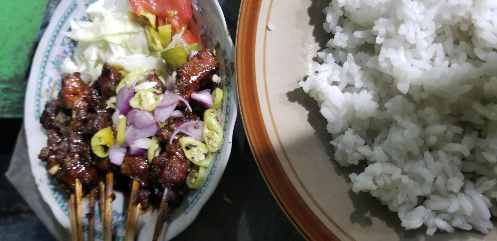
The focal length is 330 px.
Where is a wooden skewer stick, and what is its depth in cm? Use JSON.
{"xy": [102, 202], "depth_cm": 25.9}
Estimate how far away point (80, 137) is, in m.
0.284
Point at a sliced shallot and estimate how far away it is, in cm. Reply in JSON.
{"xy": [190, 130], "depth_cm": 24.5}
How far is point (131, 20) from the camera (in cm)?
28.6
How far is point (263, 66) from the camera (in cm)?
21.6
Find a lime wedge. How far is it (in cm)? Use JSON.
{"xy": [178, 55], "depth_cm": 25.5}
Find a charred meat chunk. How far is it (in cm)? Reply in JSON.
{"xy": [171, 166], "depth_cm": 23.7}
